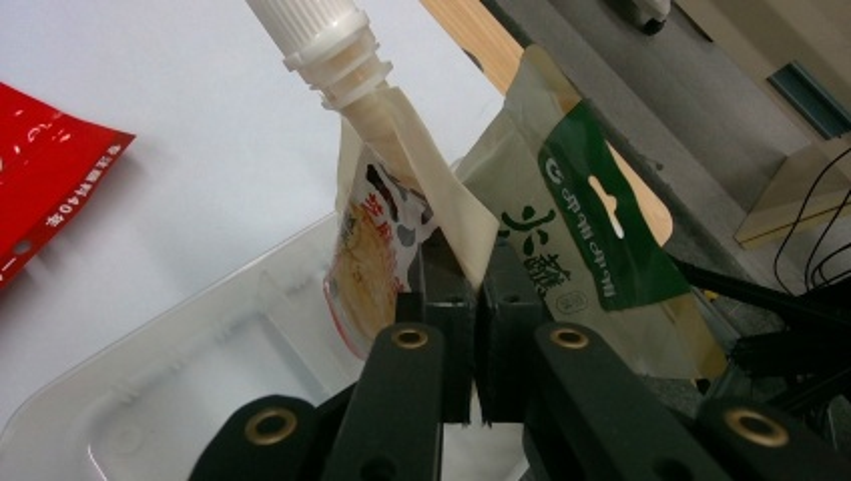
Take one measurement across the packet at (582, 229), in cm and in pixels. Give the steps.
Physical span ≈ 12.8 cm
Opposite edges: (502, 110), (683, 377)
Apparent span = sqrt((683 - 502)^2 + (377 - 110)^2) = 323 px
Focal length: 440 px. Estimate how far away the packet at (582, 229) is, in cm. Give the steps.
Distance = focal length * physical span / apparent span = 440 * 12.8 / 323 = 17.4 cm
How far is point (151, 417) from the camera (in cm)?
21.7
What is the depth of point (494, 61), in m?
0.422
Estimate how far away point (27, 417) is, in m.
0.201
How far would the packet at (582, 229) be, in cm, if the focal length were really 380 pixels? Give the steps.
Distance = focal length * physical span / apparent span = 380 * 12.8 / 323 = 15.1 cm
